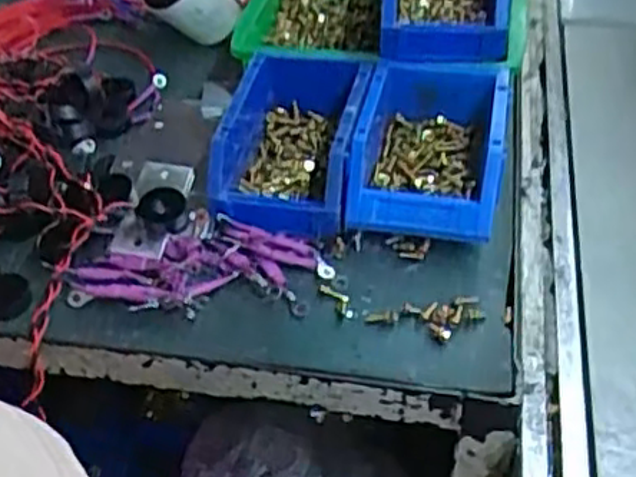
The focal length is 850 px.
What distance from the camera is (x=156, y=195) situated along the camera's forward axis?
64.2cm

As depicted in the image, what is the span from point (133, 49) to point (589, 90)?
1.500ft

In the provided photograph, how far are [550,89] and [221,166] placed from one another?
0.330m

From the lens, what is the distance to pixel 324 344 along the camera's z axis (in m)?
0.577

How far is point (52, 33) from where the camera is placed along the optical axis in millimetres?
912

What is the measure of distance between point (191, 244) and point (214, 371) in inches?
4.11

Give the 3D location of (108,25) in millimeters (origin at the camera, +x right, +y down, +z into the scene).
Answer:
(-223, -226, 905)

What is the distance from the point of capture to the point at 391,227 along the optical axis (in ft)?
2.061

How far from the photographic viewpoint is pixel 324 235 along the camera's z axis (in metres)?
0.636

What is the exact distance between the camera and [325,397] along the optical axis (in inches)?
21.93

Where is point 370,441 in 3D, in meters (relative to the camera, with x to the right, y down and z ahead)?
(0.048, 0.188, 0.781)

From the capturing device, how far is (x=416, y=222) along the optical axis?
24.57 inches

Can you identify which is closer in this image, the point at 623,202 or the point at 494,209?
the point at 494,209

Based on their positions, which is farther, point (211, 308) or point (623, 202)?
point (623, 202)

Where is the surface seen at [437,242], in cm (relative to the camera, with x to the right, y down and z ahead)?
(8.8, 0.3, 63.0)

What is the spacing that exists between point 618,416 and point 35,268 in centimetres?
41.9

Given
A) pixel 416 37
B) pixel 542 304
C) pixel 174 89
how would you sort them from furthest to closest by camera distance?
pixel 174 89, pixel 416 37, pixel 542 304

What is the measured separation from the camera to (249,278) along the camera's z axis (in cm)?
61.0

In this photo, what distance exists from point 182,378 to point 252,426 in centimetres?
26.4

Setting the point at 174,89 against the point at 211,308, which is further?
the point at 174,89

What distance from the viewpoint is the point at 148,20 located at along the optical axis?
2.896ft

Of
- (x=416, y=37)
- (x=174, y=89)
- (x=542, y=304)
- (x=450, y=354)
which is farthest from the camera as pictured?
(x=174, y=89)

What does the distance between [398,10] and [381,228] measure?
0.796ft
